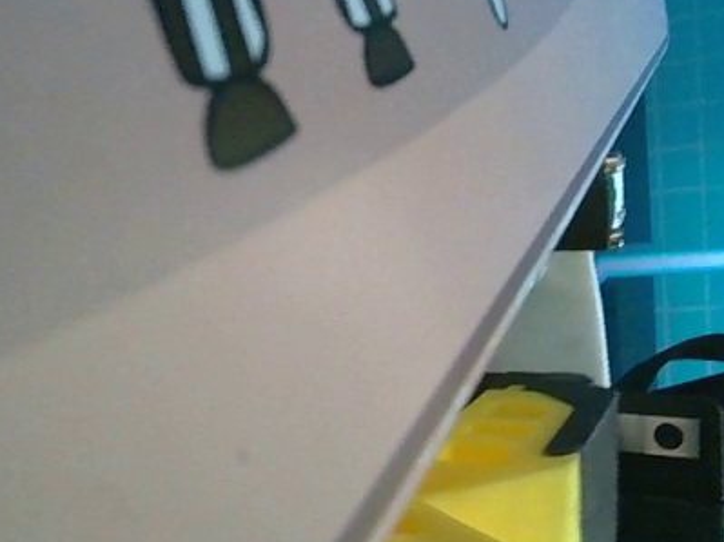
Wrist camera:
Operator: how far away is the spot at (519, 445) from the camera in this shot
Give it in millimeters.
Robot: 118
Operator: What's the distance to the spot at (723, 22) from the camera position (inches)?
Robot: 24.8
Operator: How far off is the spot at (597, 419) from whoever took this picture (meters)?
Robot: 0.128
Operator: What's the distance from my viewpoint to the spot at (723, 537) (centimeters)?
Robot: 15.5
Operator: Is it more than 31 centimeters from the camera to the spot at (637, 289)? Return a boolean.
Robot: true
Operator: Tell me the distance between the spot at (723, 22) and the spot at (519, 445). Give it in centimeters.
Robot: 63.5
